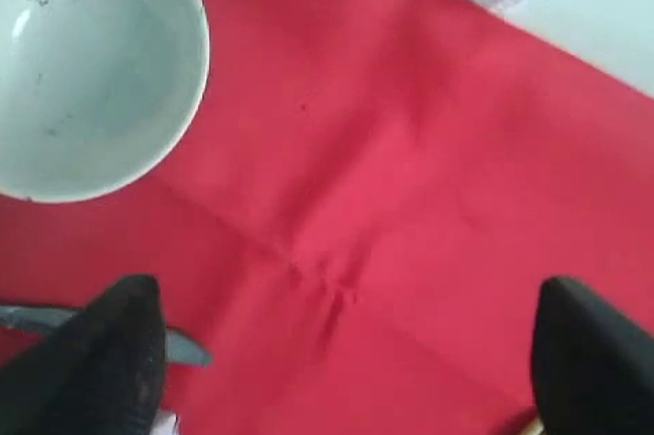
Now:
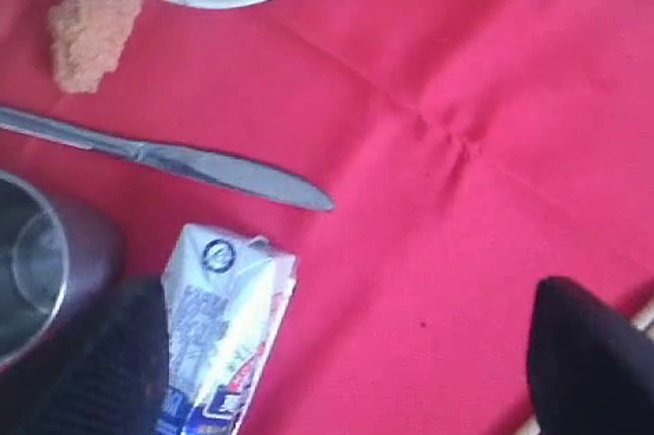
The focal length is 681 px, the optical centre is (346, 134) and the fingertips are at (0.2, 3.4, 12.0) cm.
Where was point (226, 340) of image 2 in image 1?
out of view
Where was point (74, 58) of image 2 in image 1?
out of view
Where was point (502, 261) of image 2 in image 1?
[381, 403]
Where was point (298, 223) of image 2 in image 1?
[177, 380]
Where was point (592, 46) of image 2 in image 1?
[464, 182]
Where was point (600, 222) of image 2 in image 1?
[474, 359]
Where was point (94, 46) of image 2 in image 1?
out of view
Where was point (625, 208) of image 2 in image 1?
[497, 344]
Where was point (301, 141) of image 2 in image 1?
[176, 296]
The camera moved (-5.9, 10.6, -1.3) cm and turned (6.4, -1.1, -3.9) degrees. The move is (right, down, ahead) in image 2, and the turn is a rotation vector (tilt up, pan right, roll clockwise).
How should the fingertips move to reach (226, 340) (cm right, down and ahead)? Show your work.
Match in image 1: out of view, so can't triangulate
Depth: about 27.8 cm
Right of the camera = (x - centre x) * depth / focal length = (226 - 346) * 27.8 / 681 = -4.9 cm
Down from the camera = (y - centre y) * depth / focal length = (340 - 134) * 27.8 / 681 = 8.4 cm
From the fingertips = (right, down, depth) - fingertips = (-4.9, 8.4, 27.8) - (0.2, 3.4, 12.0) = (-5.1, 5.0, 15.8) cm
Between the fingers? no
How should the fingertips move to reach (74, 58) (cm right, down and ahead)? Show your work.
Match in image 1: out of view, so can't triangulate
Depth: about 32.8 cm
Right of the camera = (x - centre x) * depth / focal length = (74 - 346) * 32.8 / 681 = -13.1 cm
Down from the camera = (y - centre y) * depth / focal length = (58 - 134) * 32.8 / 681 = -3.7 cm
From the fingertips = (right, down, depth) - fingertips = (-13.1, -3.7, 32.8) - (0.2, 3.4, 12.0) = (-13.3, -7.1, 20.8) cm
Between the fingers? no
